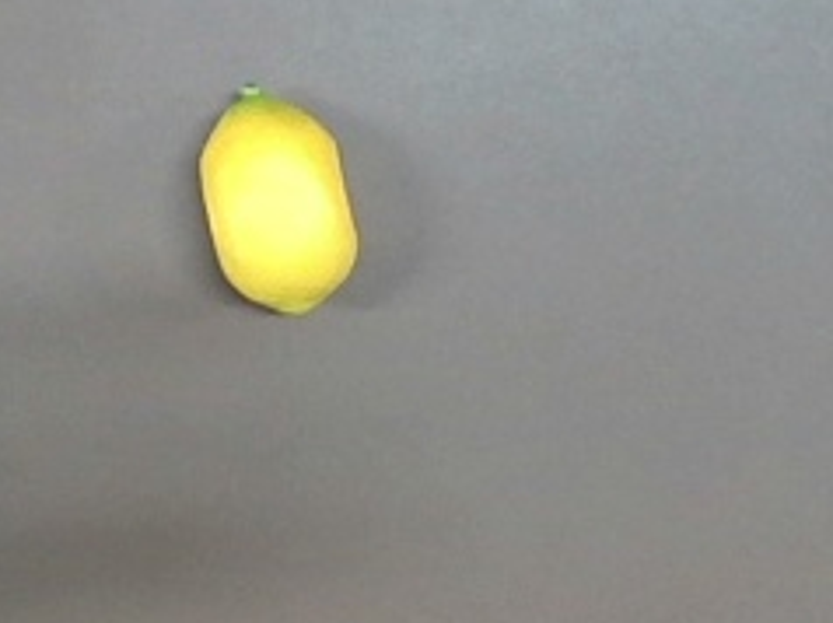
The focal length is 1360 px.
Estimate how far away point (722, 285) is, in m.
0.593
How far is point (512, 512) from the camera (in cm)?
61.8
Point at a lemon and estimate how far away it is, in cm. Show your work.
Location: (278, 204)
Endpoints: (252, 90), (301, 312)
Size in the image = √((301 - 252)² + (312 - 90)²) = 227 px
Physical size ≈ 9.1 cm
Depth = focal length · physical size / size in the image = 1360 · 9.1 / 227 = 54.5 cm
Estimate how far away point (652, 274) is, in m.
0.592
